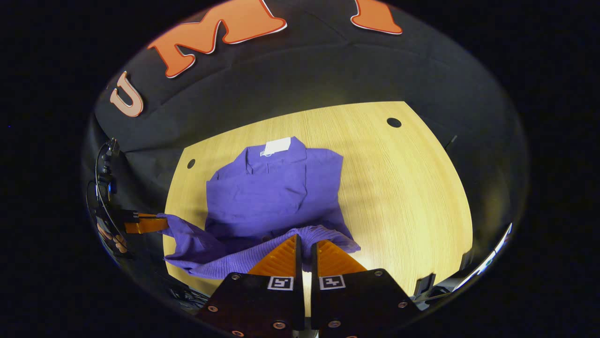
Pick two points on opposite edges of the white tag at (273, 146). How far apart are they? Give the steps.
Real span ≈ 8.6 cm
Endpoints: (264, 149), (290, 143)
Span in the image = √((290 − 264)² + (149 − 143)²) = 27 px
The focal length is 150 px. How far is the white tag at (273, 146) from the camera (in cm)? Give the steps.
Distance from the camera = focal length × real span ÷ span in the image = 150 × 8.6 ÷ 27 = 47.8 cm
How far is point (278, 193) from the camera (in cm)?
36.7
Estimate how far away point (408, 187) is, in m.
0.312
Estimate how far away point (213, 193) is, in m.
0.403
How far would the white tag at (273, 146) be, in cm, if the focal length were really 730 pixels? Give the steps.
Distance from the camera = focal length × real span ÷ span in the image = 730 × 8.6 ÷ 27 = 232.5 cm
